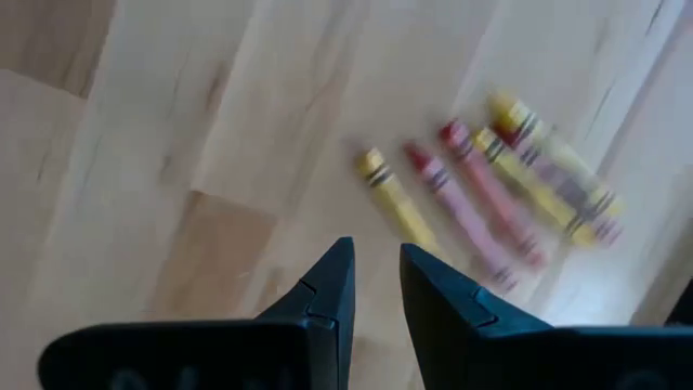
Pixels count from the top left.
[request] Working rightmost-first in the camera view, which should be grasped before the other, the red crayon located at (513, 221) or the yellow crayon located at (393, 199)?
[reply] the red crayon
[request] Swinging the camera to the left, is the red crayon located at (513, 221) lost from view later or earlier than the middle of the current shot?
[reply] earlier
